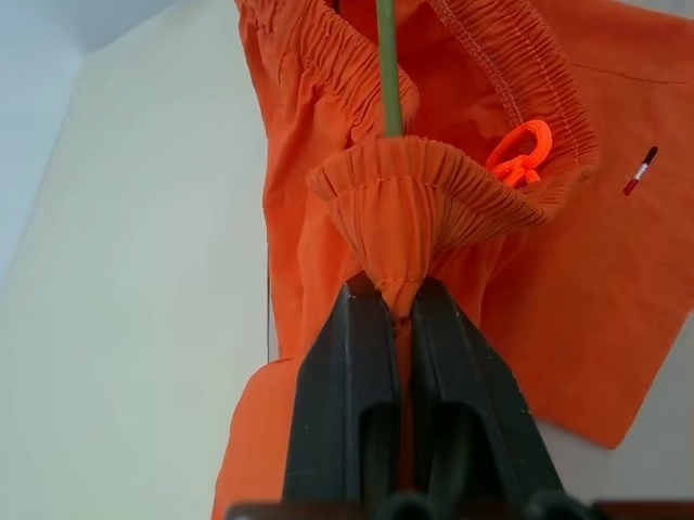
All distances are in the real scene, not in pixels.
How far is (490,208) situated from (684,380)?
0.18 meters

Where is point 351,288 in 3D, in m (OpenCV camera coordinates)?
(0.001, 0.005, 0.078)

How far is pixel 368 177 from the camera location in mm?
79

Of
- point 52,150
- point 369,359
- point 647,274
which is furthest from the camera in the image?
point 52,150

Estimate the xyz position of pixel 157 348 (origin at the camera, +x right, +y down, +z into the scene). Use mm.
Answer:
(-157, 73, 355)

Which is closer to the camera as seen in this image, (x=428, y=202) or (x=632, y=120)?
(x=428, y=202)

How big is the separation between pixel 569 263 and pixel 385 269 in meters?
0.19

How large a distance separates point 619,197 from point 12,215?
25.73 inches

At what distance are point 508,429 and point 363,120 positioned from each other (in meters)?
0.09

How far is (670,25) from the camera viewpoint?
255 mm

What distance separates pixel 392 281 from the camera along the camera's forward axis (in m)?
0.08

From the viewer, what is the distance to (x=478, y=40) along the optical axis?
0.397 feet

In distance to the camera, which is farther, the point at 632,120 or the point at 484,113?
the point at 632,120

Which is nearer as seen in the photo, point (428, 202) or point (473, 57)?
point (428, 202)

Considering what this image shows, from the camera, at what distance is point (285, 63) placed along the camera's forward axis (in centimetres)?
13.1

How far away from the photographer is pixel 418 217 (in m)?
0.08

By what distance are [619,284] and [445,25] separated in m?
0.17

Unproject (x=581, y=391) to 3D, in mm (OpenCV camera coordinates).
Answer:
(114, 64, 204)

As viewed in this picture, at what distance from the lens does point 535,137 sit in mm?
124

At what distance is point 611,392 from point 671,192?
11.4cm

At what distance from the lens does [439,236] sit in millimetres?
83

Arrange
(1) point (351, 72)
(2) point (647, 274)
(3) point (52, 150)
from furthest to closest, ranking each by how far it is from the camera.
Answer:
(3) point (52, 150) > (2) point (647, 274) > (1) point (351, 72)

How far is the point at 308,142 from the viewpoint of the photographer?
0.14 metres
